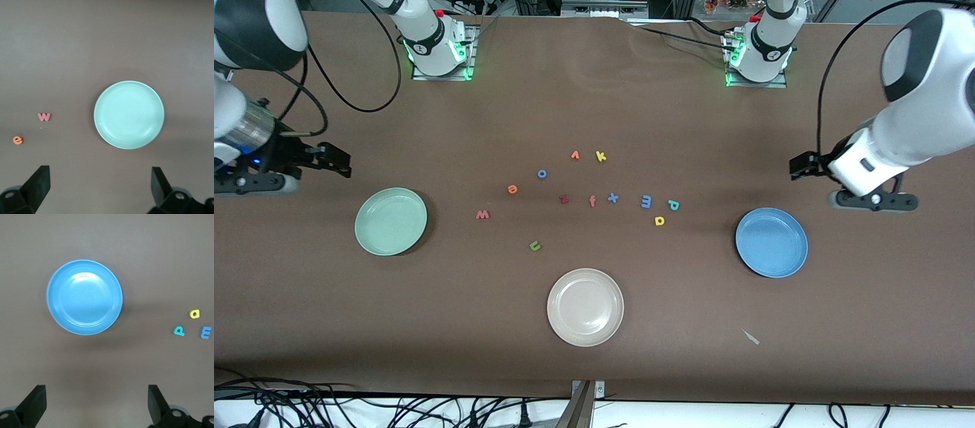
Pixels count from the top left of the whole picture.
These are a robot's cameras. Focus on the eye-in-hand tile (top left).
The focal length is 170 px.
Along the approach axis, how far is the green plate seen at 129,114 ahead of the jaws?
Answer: Approximately 0.347 meters
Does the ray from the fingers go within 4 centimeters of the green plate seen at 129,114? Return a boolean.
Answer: False
